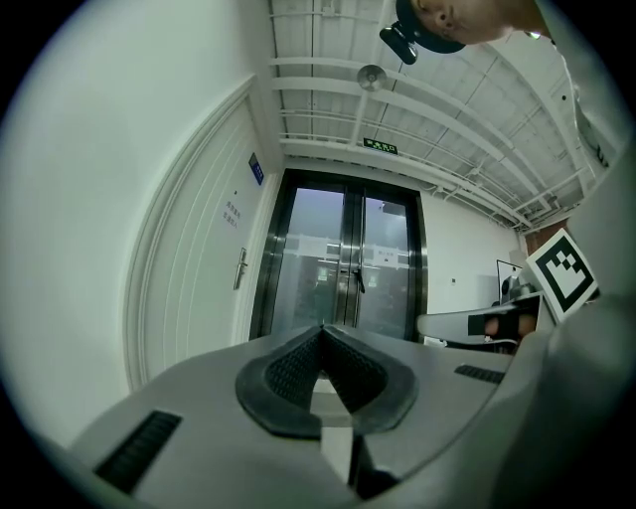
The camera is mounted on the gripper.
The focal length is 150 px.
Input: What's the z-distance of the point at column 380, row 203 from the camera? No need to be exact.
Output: 1.8 m
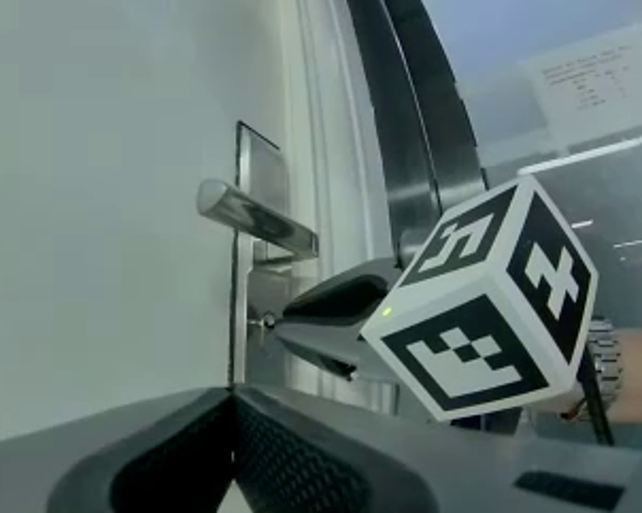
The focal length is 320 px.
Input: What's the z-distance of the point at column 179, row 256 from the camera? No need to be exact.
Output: 0.2 m
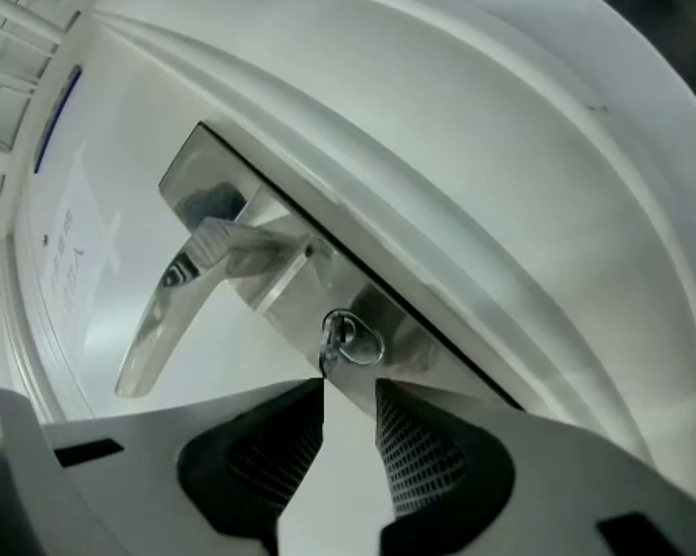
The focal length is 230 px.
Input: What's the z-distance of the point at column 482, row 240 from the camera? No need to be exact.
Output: 0.1 m
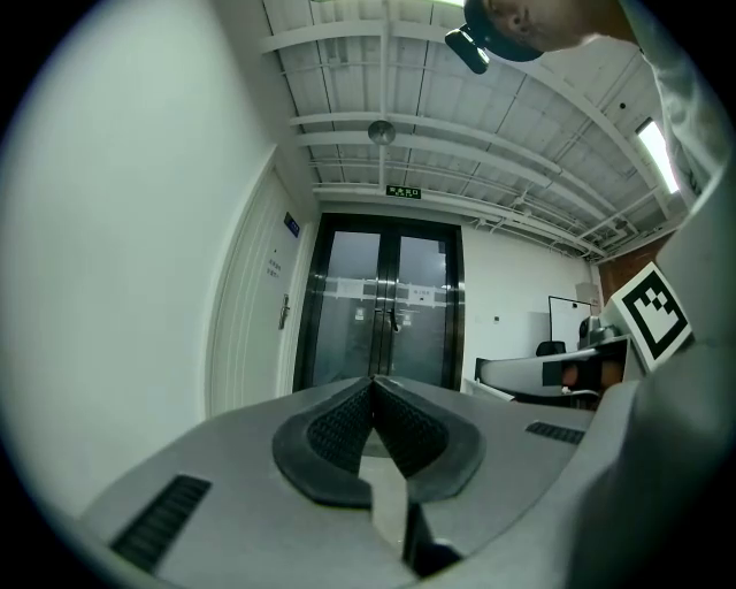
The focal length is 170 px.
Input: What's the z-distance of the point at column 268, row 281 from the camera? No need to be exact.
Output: 1.3 m
